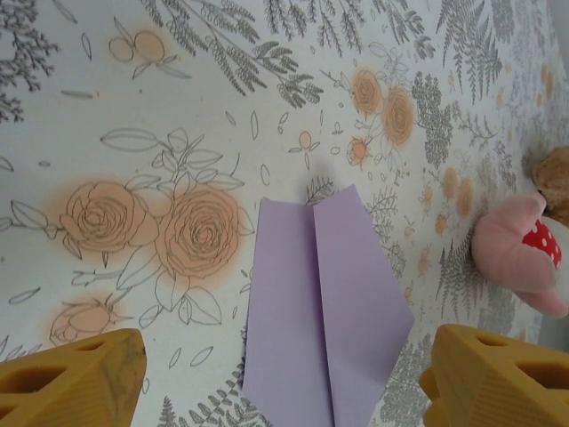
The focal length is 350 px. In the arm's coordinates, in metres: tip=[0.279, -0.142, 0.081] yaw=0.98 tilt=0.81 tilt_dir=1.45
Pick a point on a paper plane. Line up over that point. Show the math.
Paper plane: at (320, 303)
Going straight down, the gripper lands at: (169, 284)
Gap right in the picture ≈ 0.095 m
Gap up in the picture ≈ -0.034 m
Picture right, in the arm's axes = (cos(yaw), sin(yaw)) = (cos(0.98), sin(0.98)) = (0.557, 0.830)
Picture up, in the arm's axes = (-sin(yaw), cos(yaw)) = (-0.830, 0.557)
Move = gap right × picture right + gap up × picture up = 0.095 × (0.557, 0.830) + (-0.034) × (-0.830, 0.557) = (0.081, 0.060) m
Goal = tip + move = (0.279, -0.142) + (0.081, 0.060) = (0.360, -0.082) m
Length of the move = √(0.081² + 0.060²) = 0.101 m
Lined up before the move (within 0.02 m)? 0.101 ≥ 0.02, so no
